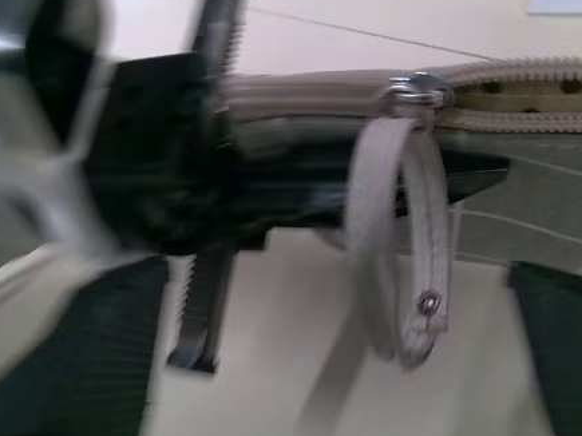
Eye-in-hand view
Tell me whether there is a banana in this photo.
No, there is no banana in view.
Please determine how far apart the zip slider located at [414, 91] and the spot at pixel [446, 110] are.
12 millimetres
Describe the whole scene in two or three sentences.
A black robotic gripper reaches in from the left toward a zipped fabric item, with part of the gripper passing behind or through a looped zip pull. The pull is a pale strap hanging from a shiny metal slider and fastened with a small rivet. The surface around it is pale, and parts of the gripper are blurry.
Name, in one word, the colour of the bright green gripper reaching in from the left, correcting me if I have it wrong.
Black
